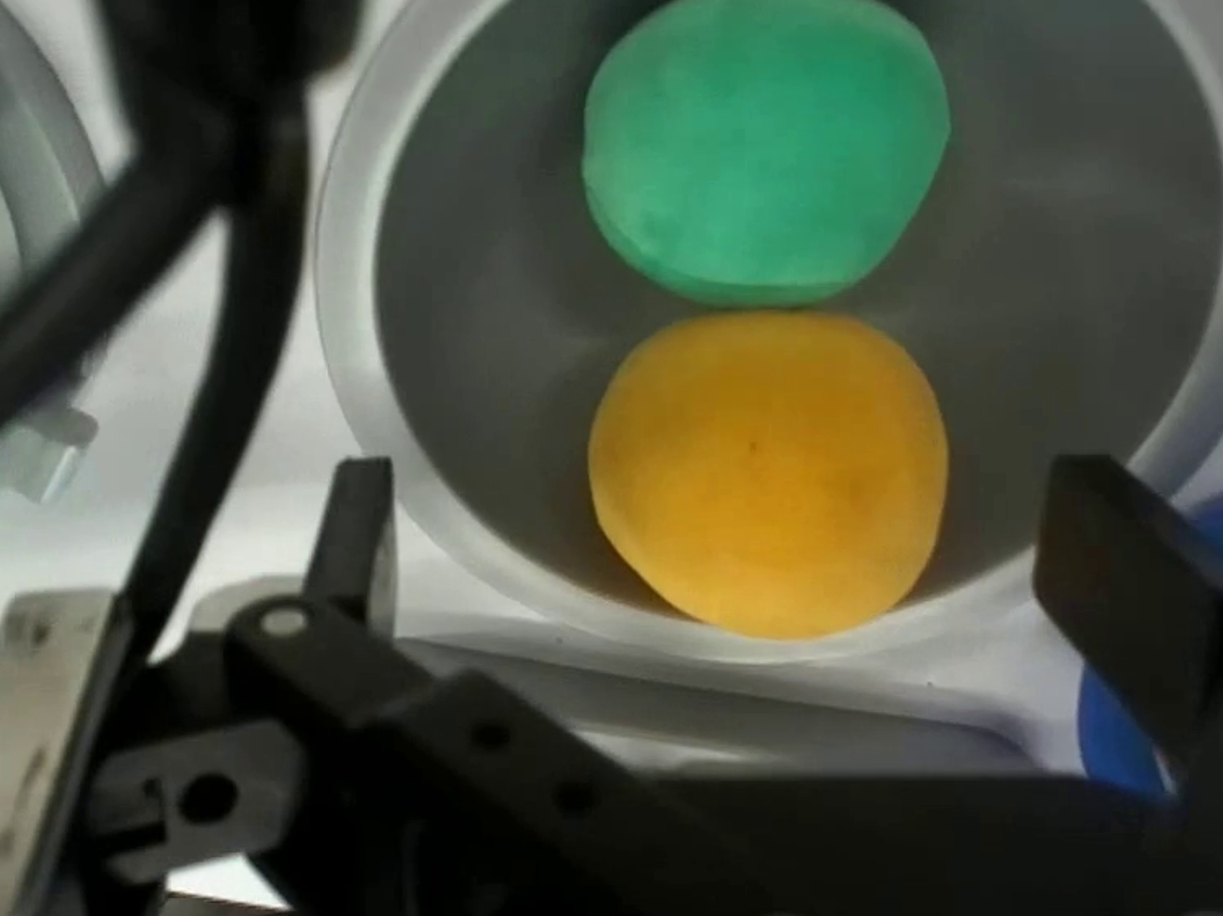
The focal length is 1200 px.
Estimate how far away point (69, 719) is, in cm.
10.0
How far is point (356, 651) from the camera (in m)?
0.112
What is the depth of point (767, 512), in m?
0.212
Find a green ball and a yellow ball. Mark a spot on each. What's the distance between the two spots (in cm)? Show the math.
Green ball: pixel (767, 121), depth ≈ 19.7 cm
Yellow ball: pixel (767, 435), depth ≈ 21.2 cm
Gap in the image plane ≈ 5.3 cm
Depth gap = 21.2 − 19.7 = 1.5 cm
Total distance = √(gap in the image plane² + depth gap²) = √(5.3² + 1.5²) = 5.5 cm
